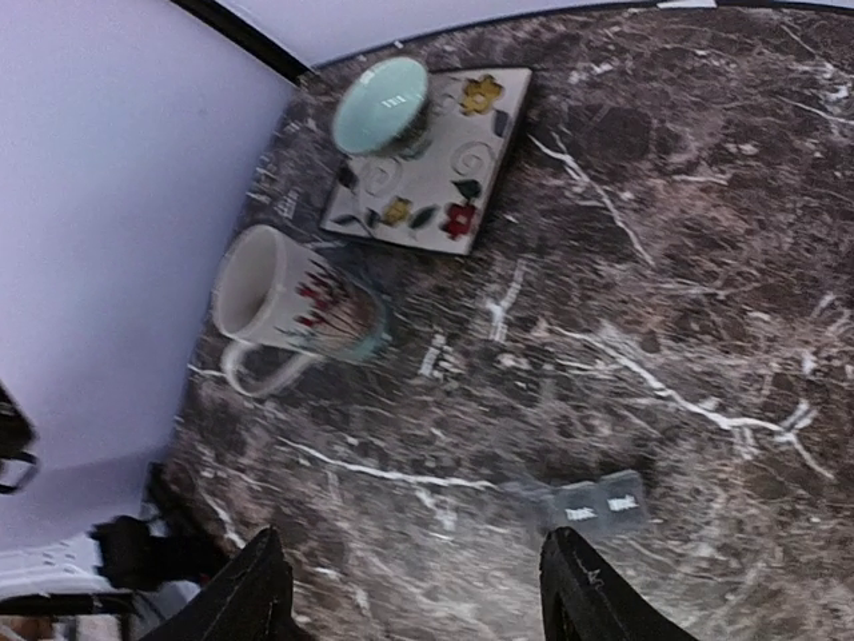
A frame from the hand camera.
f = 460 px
If this photo were rotated a quarter turn anticlockwise, which part would the white patterned mug end up in, top or bottom?
Options: top | bottom
Answer: bottom
Would pushing the white patterned mug toward the gripper mean moving it leftward in the camera's view?
Options: yes | no
Answer: no
